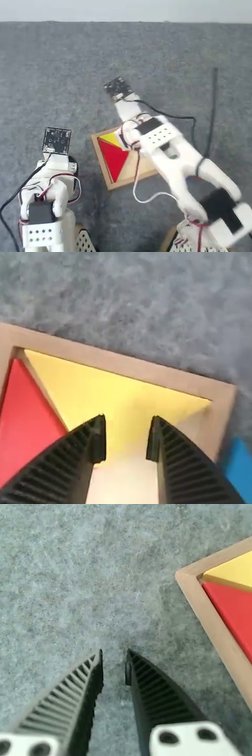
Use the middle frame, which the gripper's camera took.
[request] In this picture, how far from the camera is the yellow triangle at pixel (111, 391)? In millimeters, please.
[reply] 148 millimeters.
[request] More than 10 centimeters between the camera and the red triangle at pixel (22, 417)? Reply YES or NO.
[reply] YES.
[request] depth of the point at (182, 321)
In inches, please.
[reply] 6.1 inches.
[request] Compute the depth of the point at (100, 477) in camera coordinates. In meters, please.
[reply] 0.152 meters.
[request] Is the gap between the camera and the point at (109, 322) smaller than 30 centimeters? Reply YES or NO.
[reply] YES.
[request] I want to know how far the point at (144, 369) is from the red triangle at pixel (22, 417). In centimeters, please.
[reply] 6.5 centimeters.
